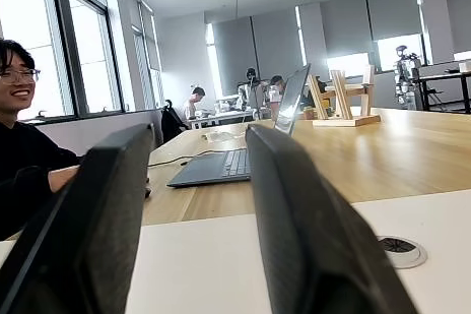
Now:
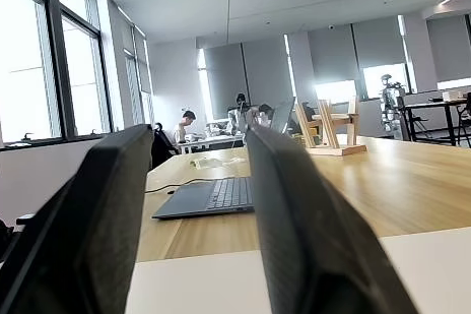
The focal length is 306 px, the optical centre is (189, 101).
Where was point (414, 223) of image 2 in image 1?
[430, 185]
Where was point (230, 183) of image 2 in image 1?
[243, 154]
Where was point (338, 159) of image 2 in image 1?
[351, 129]
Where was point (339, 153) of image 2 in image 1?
[352, 124]
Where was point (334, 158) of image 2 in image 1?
[347, 128]
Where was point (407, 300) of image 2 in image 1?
on the gripper
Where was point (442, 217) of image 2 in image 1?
[458, 180]
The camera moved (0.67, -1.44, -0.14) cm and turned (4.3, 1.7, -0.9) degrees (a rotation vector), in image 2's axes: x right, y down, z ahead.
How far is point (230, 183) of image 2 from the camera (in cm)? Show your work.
Match in image 1: (243, 154)
Lens distortion: small
With the camera's turn undone = (243, 154) rotated by (-4.3, -1.7, 0.9) degrees = (233, 178)
Parallax in y = 178 - 183 = -5 px, too small to triangulate
Depth by eye: about 75.7 cm
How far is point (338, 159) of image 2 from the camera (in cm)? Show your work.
Match in image 1: (351, 129)
Lens distortion: small
With the camera's turn undone = (351, 129) rotated by (-4.3, -1.7, 0.9) degrees = (340, 154)
Parallax in y = 154 - 159 = -5 px, too small to triangulate
Depth by eye: about 90.7 cm
